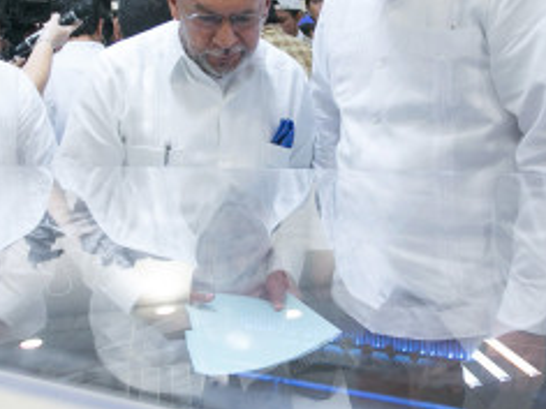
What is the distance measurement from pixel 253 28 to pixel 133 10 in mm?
1314

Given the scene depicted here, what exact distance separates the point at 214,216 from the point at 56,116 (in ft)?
6.30

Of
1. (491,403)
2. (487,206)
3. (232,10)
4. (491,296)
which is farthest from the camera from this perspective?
(232,10)

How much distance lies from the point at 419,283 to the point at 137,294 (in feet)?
1.18

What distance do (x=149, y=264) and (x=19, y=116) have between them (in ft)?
3.42

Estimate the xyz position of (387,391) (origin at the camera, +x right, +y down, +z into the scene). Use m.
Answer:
(0.11, 0.18, 0.69)

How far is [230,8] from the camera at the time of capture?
1646 millimetres

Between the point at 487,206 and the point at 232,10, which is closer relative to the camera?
the point at 487,206

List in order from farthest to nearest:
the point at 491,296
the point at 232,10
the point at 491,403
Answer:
the point at 232,10 → the point at 491,296 → the point at 491,403

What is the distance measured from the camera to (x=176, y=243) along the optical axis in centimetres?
107

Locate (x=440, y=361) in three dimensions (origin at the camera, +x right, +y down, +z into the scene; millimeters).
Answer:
(173, 163, 759)

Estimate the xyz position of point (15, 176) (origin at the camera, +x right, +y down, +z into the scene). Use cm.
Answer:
(-50, -5, 146)

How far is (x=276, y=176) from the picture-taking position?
1372mm

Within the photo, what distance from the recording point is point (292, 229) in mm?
1092

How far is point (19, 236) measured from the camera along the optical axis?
1.10 meters

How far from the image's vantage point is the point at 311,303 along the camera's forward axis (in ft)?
2.82

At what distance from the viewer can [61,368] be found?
0.70m

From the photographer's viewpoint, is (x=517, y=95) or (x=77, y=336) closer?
(x=77, y=336)

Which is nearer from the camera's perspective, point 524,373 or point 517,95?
point 524,373

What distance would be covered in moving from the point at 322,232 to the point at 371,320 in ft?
0.88

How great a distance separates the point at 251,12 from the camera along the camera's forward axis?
168 cm

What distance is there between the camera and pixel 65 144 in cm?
196

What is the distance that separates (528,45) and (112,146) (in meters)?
1.06
